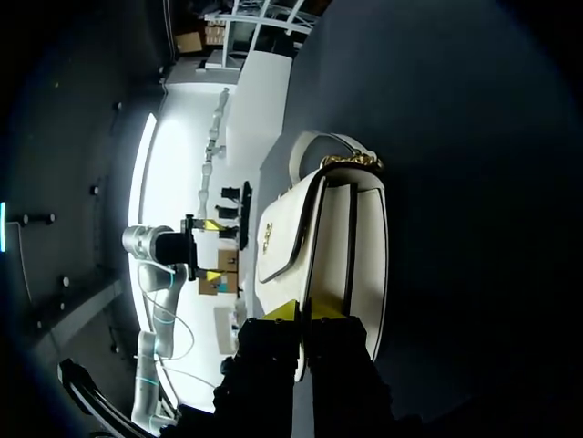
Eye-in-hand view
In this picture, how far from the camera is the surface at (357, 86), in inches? That's 6.1 in.
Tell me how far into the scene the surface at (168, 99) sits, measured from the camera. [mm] I'd estimate 2268 mm.
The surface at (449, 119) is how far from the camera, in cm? 7.2 cm or so.
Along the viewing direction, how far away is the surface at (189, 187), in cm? Somewhere near 258.3 cm.
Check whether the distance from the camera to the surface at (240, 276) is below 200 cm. no
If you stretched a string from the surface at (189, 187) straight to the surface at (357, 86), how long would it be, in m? Approximately 3.046 m.
